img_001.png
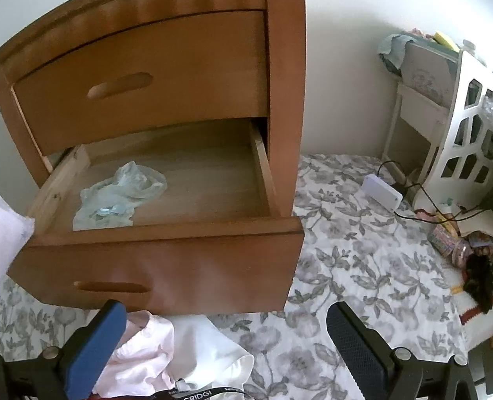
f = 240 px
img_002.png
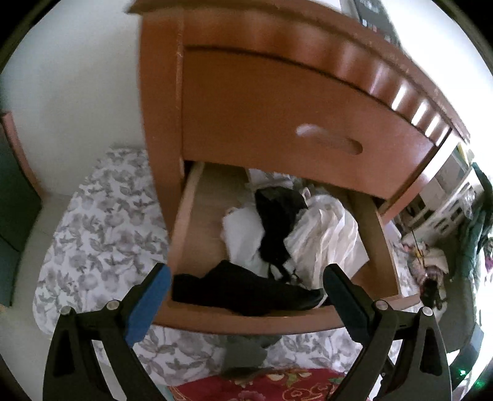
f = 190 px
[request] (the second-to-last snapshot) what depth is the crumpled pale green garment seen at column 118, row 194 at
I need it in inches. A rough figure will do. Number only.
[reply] 13
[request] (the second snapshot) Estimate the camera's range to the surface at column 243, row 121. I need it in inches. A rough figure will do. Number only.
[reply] 8
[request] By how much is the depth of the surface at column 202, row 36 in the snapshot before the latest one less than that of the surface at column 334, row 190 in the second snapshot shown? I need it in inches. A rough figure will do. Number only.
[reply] 7
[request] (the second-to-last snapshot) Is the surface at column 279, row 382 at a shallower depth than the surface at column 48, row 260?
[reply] no
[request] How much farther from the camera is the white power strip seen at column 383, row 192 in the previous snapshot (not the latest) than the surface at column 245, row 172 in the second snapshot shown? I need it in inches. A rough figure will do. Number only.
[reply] 7
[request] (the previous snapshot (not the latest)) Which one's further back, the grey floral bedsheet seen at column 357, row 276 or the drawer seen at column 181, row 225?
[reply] grey floral bedsheet
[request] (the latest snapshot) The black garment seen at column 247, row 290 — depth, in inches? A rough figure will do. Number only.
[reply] 7
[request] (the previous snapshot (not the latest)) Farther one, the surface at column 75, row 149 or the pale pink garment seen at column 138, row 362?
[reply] surface at column 75, row 149
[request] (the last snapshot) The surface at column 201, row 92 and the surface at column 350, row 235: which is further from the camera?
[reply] surface at column 350, row 235
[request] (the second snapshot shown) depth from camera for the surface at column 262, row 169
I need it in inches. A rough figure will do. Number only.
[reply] 10
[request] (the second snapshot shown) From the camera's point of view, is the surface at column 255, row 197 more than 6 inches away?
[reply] yes
